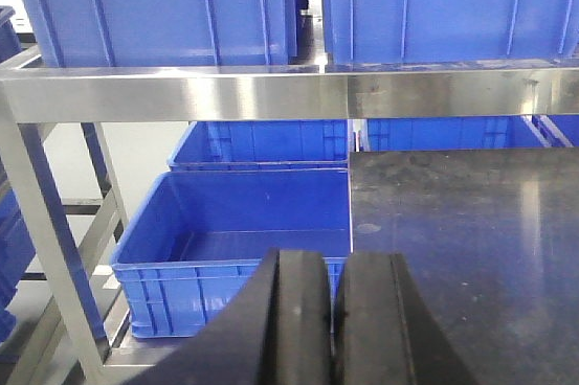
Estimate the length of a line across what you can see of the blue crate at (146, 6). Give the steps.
True size ≈ 32.5 cm
Opposite edges: (25, 6), (295, 6)
Size in pixels = 295 − 25 = 270 px
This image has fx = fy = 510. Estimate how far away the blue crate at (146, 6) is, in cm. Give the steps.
Distance from the camera = focal length × true size ÷ size in pixels = 510 × 32.5 ÷ 270 = 61.4 cm
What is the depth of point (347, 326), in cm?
8.8
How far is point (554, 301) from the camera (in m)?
0.412
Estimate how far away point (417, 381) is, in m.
0.074
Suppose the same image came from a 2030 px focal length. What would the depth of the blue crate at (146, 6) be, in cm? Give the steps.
Distance from the camera = focal length × true size ÷ size in pixels = 2030 × 32.5 ÷ 270 = 244.4 cm
